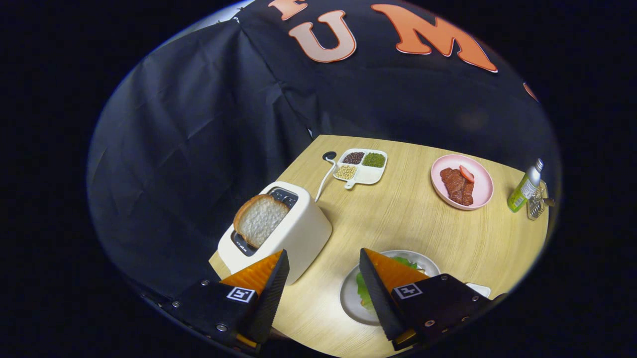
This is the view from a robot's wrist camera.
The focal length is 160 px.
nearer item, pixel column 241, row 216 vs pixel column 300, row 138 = pixel column 241, row 216
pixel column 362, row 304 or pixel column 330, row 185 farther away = pixel column 330, row 185
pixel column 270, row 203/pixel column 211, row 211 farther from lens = pixel column 211, row 211
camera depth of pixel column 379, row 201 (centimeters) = 42.0
